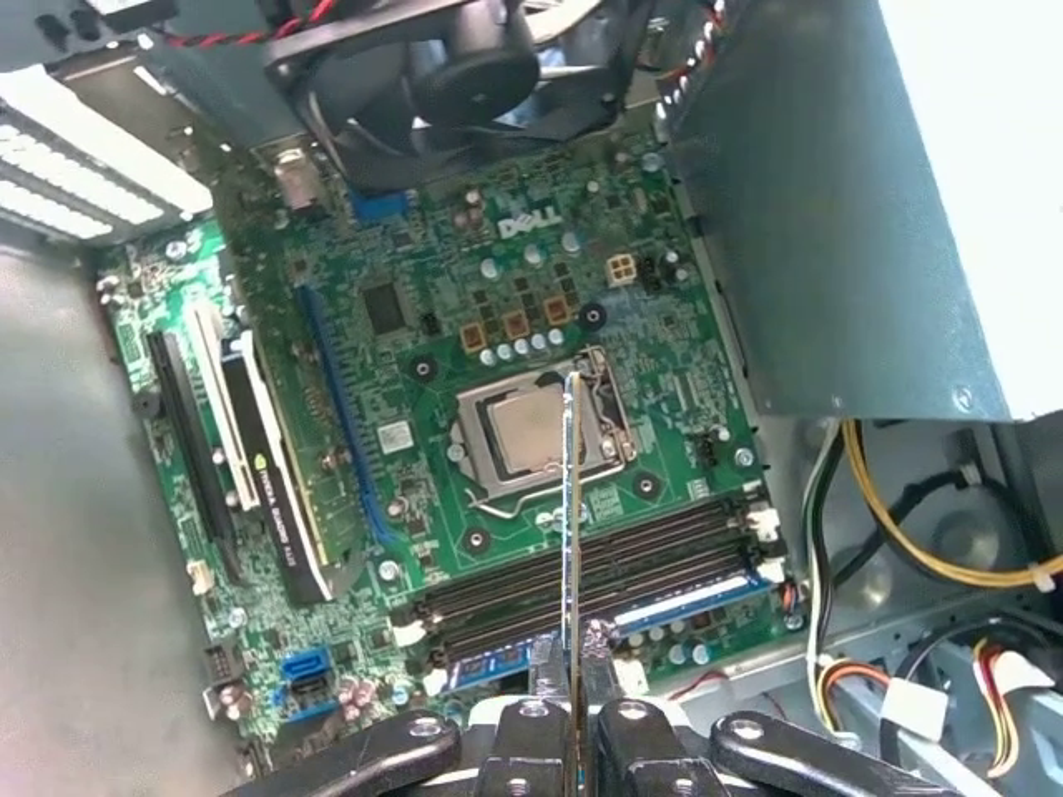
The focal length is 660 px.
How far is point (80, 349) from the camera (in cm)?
25.6
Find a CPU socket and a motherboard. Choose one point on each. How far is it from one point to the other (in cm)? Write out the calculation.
CPU socket: at (507, 427), depth ≈ 27.3 cm
Motherboard: at (349, 364), depth ≈ 27.8 cm
Offset across the image ≈ 7.2 cm
Depth offset = 27.8 - 27.3 = 0.5 cm
Distance = √(offset across the image² + depth offset²) = √(7.2² + 0.5²) = 7.2 cm
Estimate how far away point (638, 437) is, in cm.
28.0
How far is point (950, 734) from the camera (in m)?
0.284
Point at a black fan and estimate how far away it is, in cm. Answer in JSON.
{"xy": [416, 92], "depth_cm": 17.5}
